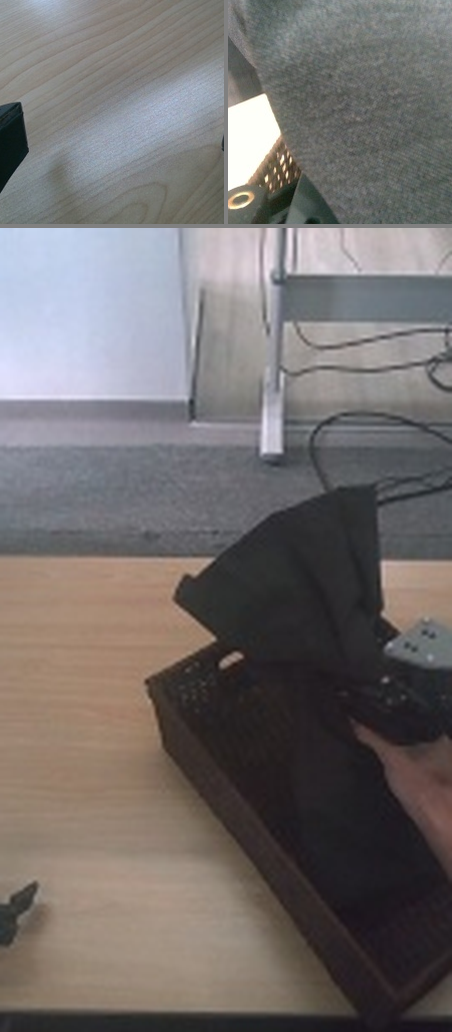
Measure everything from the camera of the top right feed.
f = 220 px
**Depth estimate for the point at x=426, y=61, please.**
Around 5.1 cm

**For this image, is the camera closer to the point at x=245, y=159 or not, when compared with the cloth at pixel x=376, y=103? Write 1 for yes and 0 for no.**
0

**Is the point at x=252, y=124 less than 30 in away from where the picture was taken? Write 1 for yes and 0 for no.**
1

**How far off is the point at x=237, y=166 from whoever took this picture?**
Around 39.5 cm

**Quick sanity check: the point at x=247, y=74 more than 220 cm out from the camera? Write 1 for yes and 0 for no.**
0

